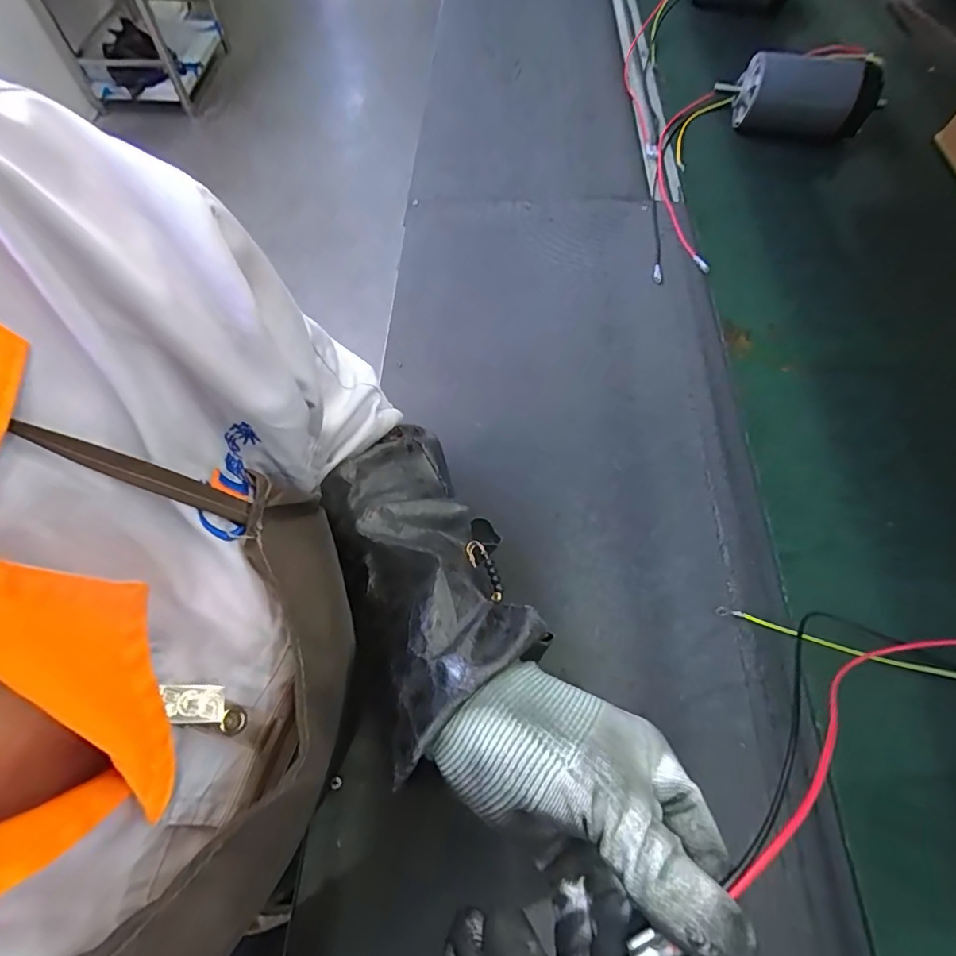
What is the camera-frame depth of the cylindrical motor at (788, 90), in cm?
68.0
